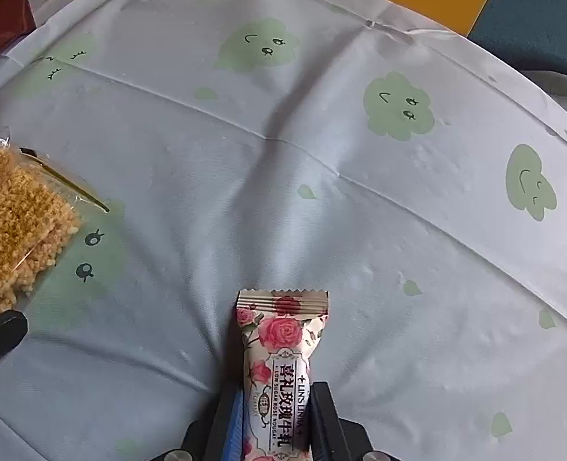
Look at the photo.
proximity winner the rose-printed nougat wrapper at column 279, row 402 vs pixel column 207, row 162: the rose-printed nougat wrapper at column 279, row 402
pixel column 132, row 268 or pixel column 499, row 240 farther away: pixel column 499, row 240
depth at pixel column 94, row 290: 12.1cm
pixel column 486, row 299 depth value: 14.4cm
